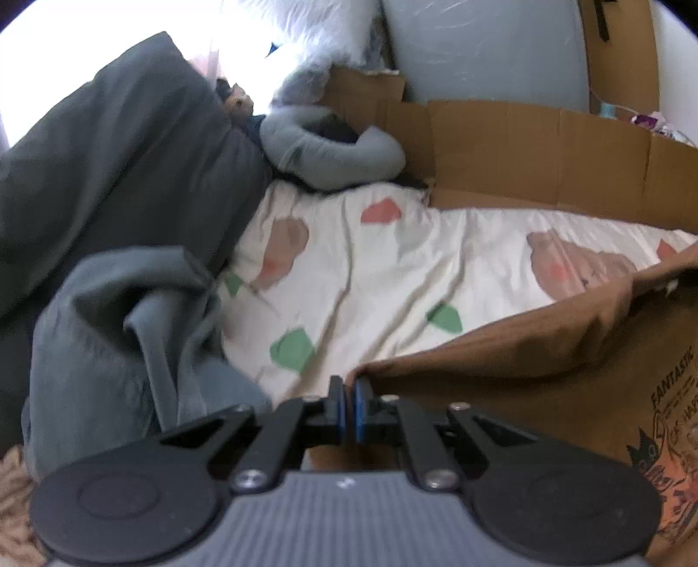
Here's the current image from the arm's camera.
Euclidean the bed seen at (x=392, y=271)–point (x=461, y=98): 49cm
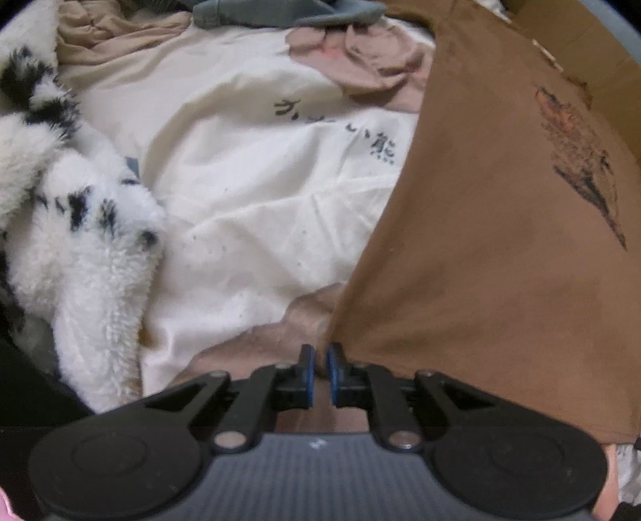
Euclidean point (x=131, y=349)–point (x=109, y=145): 12cm
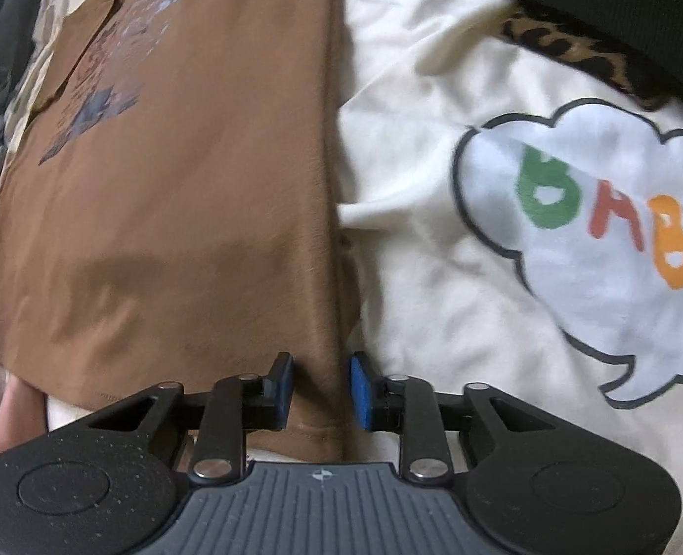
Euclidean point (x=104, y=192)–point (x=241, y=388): 24cm
